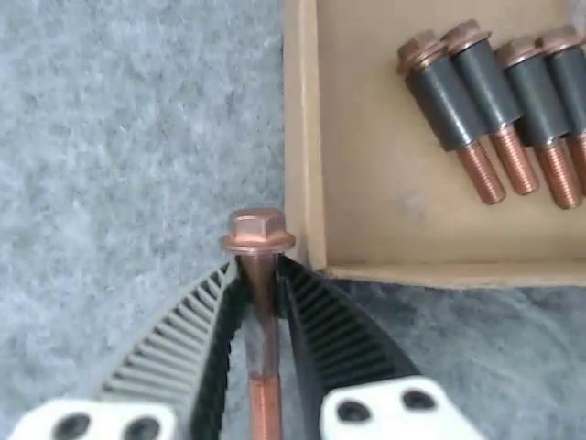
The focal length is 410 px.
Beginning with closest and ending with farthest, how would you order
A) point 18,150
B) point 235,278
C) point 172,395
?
point 172,395
point 235,278
point 18,150

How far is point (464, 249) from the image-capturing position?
18.4cm

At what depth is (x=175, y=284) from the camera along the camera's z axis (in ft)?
0.514

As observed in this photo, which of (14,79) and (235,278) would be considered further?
(14,79)

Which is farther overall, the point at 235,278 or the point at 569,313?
the point at 569,313

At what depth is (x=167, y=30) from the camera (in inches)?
6.87

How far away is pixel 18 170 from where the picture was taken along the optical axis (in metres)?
0.152

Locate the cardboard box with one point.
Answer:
(302, 137)

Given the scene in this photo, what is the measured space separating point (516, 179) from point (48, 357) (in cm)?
20.3

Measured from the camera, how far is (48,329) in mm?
146

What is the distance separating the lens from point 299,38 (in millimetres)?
143

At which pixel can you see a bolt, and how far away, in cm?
(257, 233), 11.4 cm

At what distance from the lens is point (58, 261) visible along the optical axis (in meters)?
0.150

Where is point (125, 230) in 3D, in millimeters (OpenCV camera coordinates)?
(-63, 3, 157)

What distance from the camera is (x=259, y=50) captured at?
18.0 centimetres

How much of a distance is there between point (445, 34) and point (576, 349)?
6.11 inches

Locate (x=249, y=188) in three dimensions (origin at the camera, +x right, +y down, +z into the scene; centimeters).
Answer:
(-1.8, -1.4, 17.1)

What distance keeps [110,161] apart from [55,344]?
6.9 cm

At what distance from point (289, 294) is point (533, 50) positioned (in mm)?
159
